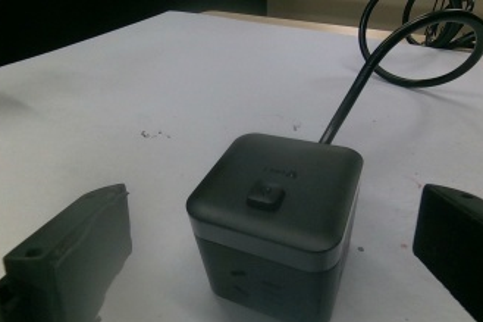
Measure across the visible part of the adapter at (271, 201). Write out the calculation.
Real size ≈ 7.6 cm
Endpoints: (252, 307), (283, 138)
Apparent size = √((283 − 252)² + (307 − 138)²) = 172 px
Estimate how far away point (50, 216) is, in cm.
20.8
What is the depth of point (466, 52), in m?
0.338
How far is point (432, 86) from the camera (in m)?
0.269
